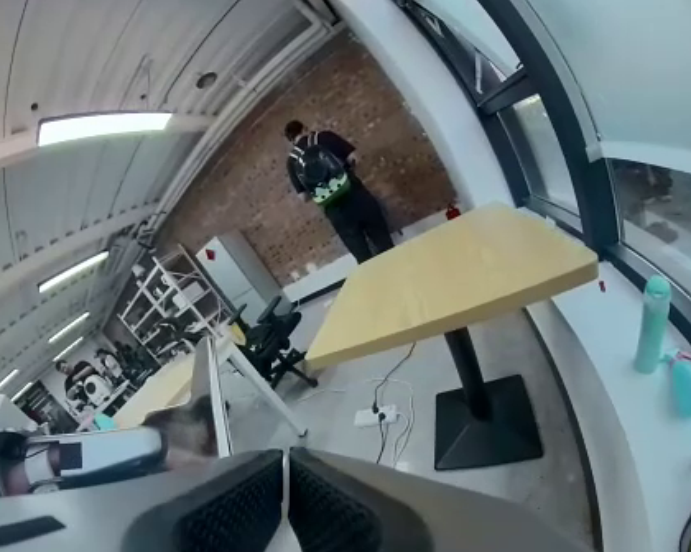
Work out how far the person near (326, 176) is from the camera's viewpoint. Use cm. 196.2 cm from the camera.
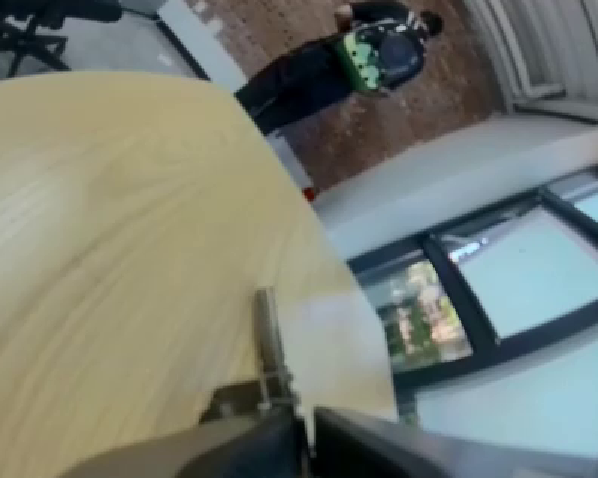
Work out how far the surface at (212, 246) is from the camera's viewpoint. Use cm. 15.8 cm from the camera.
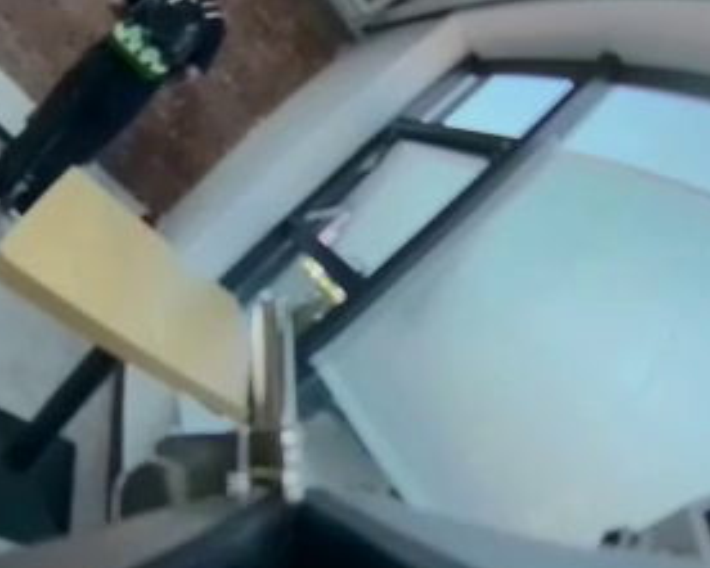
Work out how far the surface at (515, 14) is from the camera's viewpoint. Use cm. 179.8 cm from the camera.
